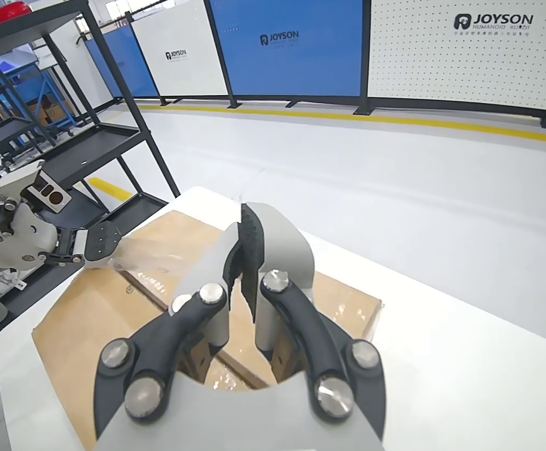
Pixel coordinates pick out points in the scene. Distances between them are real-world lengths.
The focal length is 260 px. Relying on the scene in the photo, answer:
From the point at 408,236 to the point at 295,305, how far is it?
127.3 centimetres

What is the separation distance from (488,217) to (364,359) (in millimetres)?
1484

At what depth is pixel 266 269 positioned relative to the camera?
0.09 metres

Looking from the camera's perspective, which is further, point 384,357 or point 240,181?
point 240,181

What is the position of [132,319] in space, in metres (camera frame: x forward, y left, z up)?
(0.266, 0.147, -0.099)

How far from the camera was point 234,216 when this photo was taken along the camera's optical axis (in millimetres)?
610

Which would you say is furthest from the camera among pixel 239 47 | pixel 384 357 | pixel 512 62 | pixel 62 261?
pixel 239 47

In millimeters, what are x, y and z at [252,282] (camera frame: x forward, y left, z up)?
(100, 8, -22)

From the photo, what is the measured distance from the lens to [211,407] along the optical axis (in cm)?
6.2

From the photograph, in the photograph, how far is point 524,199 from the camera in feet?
4.08

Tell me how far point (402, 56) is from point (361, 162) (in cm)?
89.1

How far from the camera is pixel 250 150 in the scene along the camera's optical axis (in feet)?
6.42

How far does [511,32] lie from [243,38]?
1.88 meters

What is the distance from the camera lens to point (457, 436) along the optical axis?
0.962ft

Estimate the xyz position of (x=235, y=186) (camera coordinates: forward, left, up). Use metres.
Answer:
(1.657, 0.251, 0.238)

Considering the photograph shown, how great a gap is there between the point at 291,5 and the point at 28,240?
228.5 centimetres

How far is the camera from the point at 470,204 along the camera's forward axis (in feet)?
4.18

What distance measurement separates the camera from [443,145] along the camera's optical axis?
1639 mm

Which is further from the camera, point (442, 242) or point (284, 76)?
point (284, 76)

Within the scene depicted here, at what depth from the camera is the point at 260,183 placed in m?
1.65

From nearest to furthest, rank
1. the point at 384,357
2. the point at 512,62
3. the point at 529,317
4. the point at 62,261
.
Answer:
the point at 62,261, the point at 384,357, the point at 529,317, the point at 512,62

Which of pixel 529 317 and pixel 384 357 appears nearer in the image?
pixel 384 357

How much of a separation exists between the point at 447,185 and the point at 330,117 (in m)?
1.11
